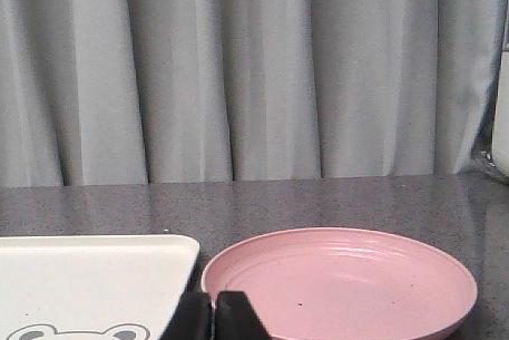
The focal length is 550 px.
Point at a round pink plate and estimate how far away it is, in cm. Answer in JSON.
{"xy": [338, 294], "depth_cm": 43.4}
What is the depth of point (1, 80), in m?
0.820
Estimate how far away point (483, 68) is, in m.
0.738
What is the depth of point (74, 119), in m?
0.827
